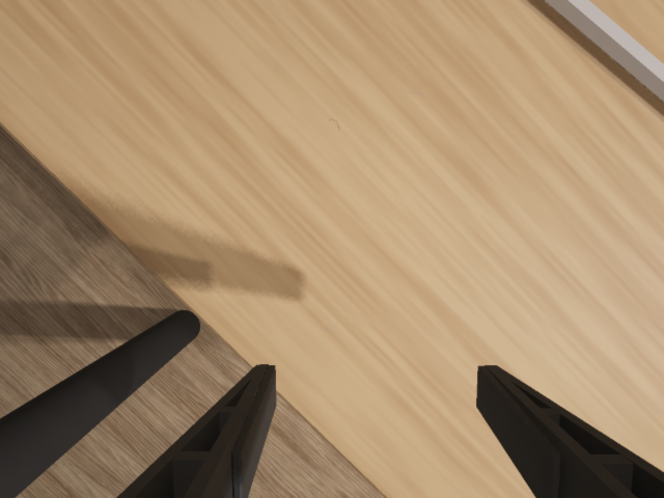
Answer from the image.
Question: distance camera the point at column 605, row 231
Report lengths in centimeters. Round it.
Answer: 18

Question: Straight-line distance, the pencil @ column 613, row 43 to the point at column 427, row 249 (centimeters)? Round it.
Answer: 11

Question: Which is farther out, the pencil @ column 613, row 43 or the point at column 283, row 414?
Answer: point at column 283, row 414

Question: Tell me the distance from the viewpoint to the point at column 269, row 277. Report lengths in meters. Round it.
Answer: 0.19

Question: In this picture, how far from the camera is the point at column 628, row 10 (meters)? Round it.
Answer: 0.18

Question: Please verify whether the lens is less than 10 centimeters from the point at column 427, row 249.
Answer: No.

